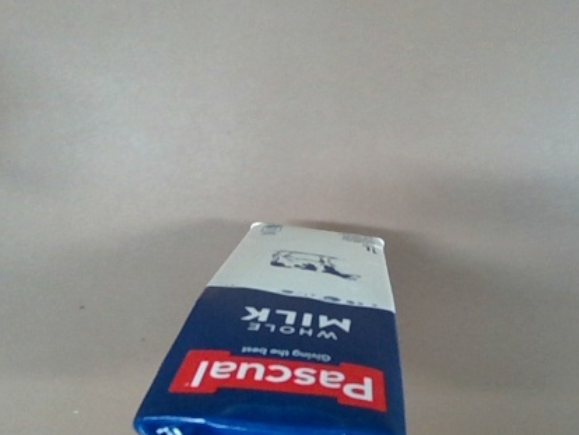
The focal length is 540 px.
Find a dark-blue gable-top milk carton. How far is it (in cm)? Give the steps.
Pixel: (273, 407)
Edge pixels: (136, 421), (404, 421)
Span in the image = 404 − 136 = 268 px
True span ≈ 6.4 cm
Distance = focal length × true span / span in the image = 540 × 6.4 / 268 = 12.9 cm
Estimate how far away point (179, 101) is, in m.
0.350
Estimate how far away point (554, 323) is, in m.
0.382
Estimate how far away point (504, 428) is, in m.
0.400
